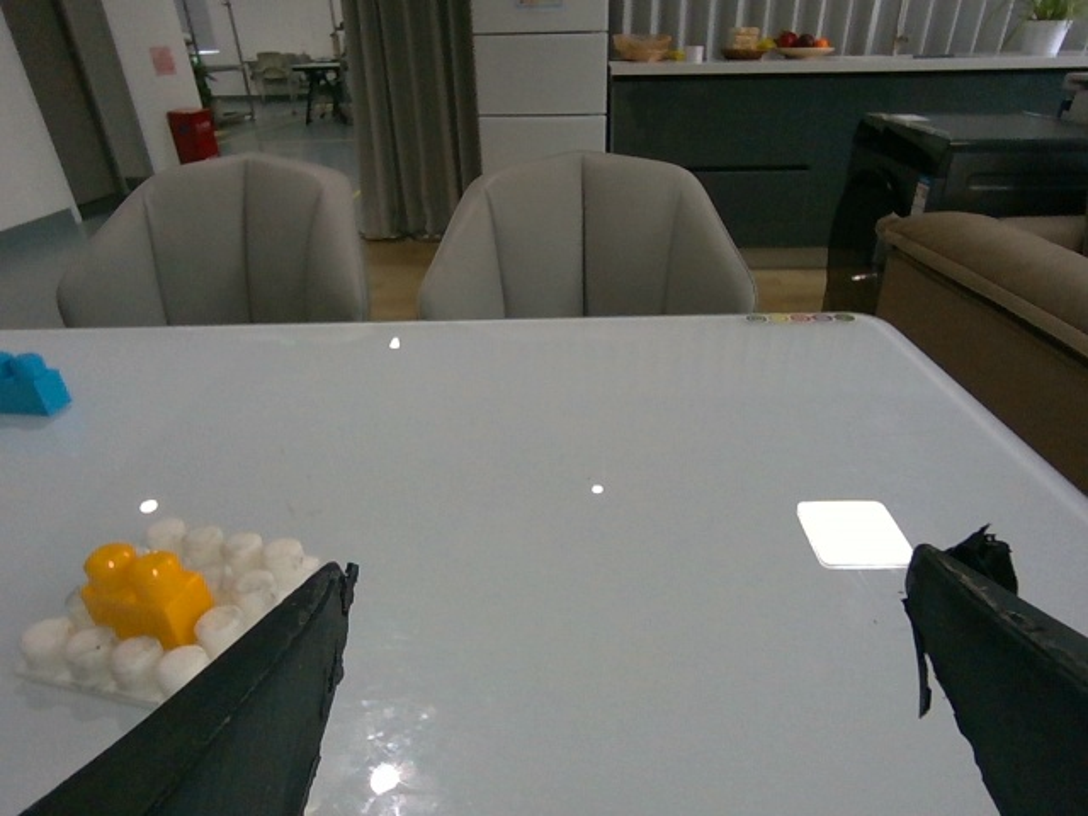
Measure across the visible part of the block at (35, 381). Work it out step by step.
Physical size: about 6.1 cm
Edge pixels: (35, 354), (35, 413)
Size in the image = 413 - 354 = 59 px
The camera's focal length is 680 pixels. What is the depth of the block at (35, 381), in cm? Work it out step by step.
Distance from the camera = focal length * physical size / size in the image = 680 * 6.1 / 59 = 70.3 cm
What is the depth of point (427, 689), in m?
0.392
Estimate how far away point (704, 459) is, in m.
0.599
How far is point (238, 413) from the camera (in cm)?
68.8
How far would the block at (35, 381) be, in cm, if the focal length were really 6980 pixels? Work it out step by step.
Distance from the camera = focal length * physical size / size in the image = 6980 * 6.1 / 59 = 721.7 cm
